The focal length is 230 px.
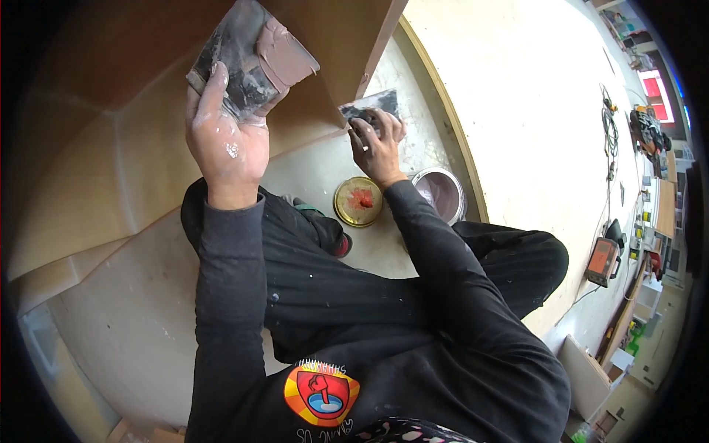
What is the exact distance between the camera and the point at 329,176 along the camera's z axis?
27.30 inches

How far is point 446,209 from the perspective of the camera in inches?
24.03

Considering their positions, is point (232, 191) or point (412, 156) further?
point (412, 156)

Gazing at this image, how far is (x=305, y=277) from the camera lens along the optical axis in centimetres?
34.4

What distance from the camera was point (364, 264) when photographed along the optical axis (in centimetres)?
72.6

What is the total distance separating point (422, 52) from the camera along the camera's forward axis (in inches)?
23.91

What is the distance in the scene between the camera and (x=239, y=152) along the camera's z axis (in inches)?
6.70

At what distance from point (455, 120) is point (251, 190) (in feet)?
2.254

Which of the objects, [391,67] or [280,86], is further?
[391,67]

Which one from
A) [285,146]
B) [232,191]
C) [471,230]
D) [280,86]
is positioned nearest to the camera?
[280,86]

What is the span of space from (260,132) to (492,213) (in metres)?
0.752

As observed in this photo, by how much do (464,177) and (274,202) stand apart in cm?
64.7

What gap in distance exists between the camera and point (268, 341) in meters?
0.418

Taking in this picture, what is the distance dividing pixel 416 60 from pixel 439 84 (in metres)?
0.143

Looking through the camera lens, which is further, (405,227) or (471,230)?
(471,230)

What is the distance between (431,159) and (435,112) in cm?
18.1

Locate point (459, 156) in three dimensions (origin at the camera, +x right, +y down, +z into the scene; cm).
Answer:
(36.8, -22.0, 70.8)

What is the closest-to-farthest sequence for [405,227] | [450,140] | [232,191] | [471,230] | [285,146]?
[232,191]
[405,227]
[471,230]
[285,146]
[450,140]

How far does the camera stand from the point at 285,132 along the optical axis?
2.004ft

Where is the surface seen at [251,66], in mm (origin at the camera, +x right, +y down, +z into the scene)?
(-87, -131, 148)

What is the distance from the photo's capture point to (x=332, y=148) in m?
0.688

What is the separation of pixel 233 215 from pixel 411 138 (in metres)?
0.651

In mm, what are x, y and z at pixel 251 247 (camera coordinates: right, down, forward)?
(-115, 32, 239)
